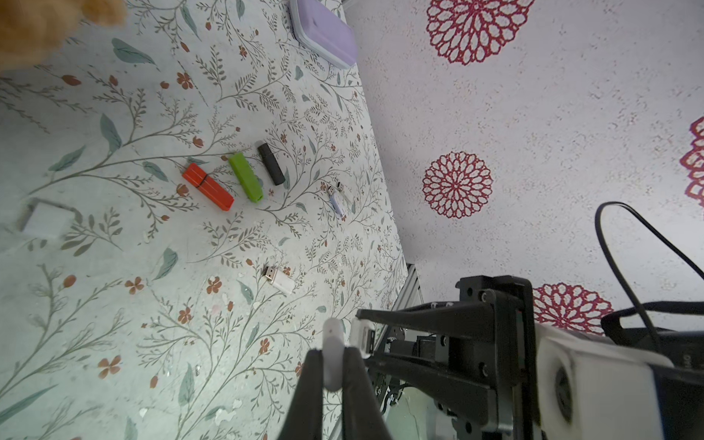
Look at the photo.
Pixel (521,74) is how far from the camera?
Answer:
Seen from the camera, pixel (521,74) lies at a depth of 586 mm.
Pixel (122,173) is how far from the camera?
Answer:
Seen from the camera, pixel (122,173) lies at a depth of 195 mm.
Pixel (60,399) is how far from the camera?
Answer:
Seen from the camera, pixel (60,399) lies at a depth of 153 mm.
Pixel (306,198) is how far from the camera?
Answer:
Seen from the camera, pixel (306,198) lies at a depth of 384 mm.
Pixel (628,245) is how far from the camera?
Answer:
Seen from the camera, pixel (628,245) lies at a depth of 607 mm.
Pixel (133,370) is how far from the camera?
Answer:
Seen from the camera, pixel (133,370) lies at a depth of 185 mm.
Estimate the distance from the camera to pixel (170,194).
Answer:
Pixel (170,194) sits 222 mm from the camera.
Quick check: how far is pixel (60,399) from pixel (521,74)?
Answer:
In the real scene, pixel (60,399) and pixel (521,74) are separated by 818 mm, point to point.
